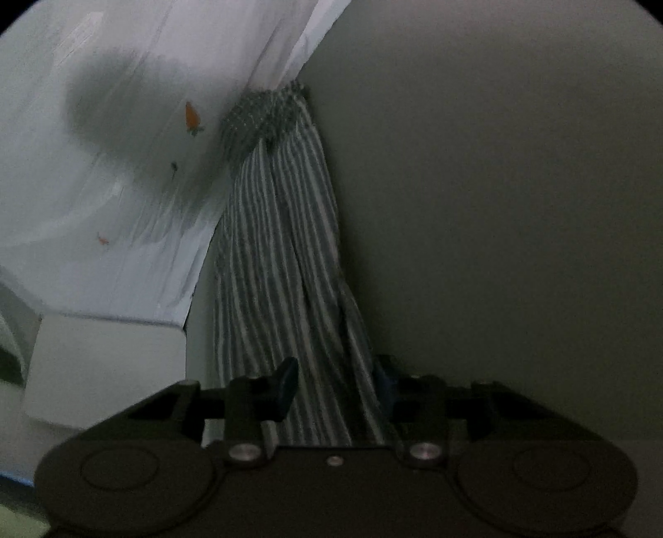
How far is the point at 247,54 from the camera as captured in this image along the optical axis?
0.353 meters

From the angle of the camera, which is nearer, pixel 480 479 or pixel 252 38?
pixel 480 479

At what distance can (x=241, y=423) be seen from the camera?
0.217ft

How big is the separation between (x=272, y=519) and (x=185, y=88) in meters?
0.551

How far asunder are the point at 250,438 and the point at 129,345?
3.168 ft

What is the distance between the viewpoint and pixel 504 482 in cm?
4.4

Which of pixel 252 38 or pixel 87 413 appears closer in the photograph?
pixel 252 38

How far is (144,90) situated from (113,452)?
551 millimetres

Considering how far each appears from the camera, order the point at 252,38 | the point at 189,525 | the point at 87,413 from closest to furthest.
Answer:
the point at 189,525 → the point at 252,38 → the point at 87,413

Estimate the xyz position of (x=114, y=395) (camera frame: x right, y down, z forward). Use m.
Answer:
(-0.646, 0.312, 0.676)

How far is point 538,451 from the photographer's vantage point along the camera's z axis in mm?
50

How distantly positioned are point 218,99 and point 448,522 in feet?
1.832

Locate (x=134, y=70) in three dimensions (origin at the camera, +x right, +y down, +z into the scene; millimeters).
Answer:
(-328, -351, 317)

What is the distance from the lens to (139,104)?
1.232ft

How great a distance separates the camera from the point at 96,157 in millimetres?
431

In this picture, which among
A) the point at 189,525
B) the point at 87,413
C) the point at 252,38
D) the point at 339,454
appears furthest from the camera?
the point at 87,413

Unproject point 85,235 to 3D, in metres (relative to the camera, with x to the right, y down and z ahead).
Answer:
(-0.639, -0.132, 0.574)

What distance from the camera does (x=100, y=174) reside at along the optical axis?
465mm

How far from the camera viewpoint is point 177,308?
851mm

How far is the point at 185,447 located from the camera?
0.177ft

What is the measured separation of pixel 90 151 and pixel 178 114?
0.218m

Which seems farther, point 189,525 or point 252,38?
point 252,38

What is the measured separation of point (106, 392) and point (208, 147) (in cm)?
73.2
